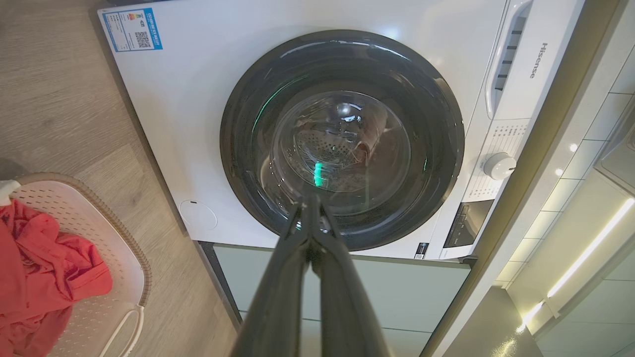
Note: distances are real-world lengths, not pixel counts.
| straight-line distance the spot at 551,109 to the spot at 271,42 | 51.4 cm. |
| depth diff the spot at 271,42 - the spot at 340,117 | -7.4 cm. |
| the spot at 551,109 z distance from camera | 42.0 cm. |
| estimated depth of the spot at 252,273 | 83.3 cm. |
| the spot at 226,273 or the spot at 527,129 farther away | The spot at 226,273. |
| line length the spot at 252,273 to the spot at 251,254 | 11.0 cm. |
